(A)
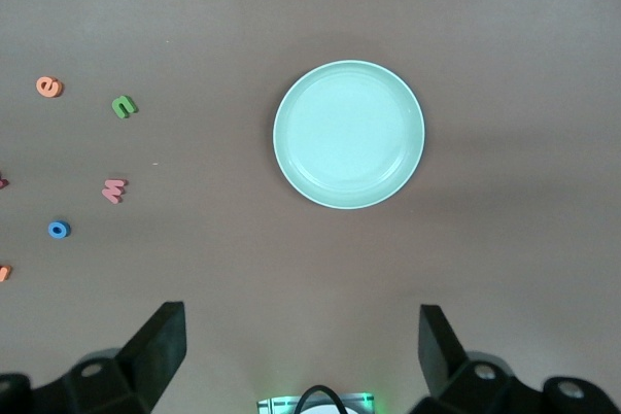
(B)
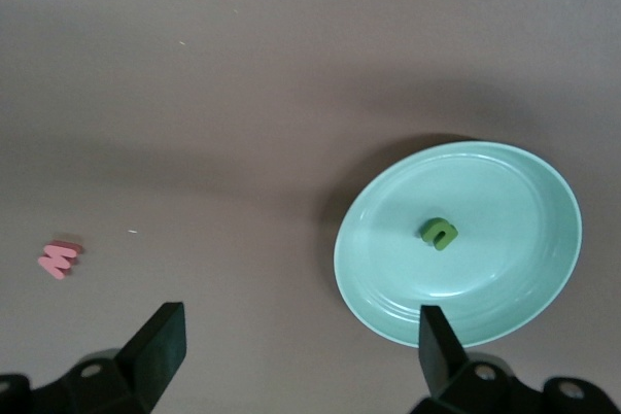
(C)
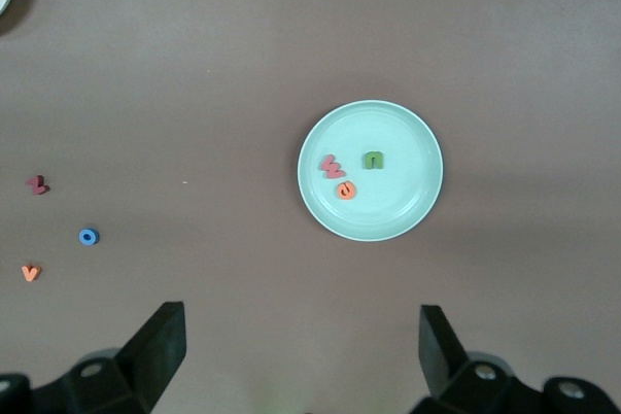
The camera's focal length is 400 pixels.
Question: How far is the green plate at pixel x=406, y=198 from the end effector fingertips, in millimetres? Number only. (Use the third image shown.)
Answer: 424

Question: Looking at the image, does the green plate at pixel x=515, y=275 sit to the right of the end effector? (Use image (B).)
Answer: yes

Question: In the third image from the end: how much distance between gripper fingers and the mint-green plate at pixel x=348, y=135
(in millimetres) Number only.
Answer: 393

